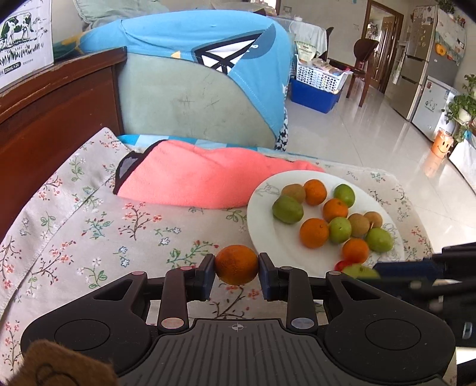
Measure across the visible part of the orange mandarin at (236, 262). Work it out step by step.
Real span ≈ 2.6 cm
Opposite edges: (236, 244), (236, 286)
Apparent span = 286 − 244 = 42 px
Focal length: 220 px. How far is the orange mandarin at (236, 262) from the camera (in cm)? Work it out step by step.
Depth = focal length × real span / apparent span = 220 × 2.6 / 42 = 13.6 cm
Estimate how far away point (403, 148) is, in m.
1.390
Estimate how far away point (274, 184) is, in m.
0.283
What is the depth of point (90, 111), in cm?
28.8
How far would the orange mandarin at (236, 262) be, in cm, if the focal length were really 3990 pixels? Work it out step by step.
Depth = focal length × real span / apparent span = 3990 × 2.6 / 42 = 247.0 cm
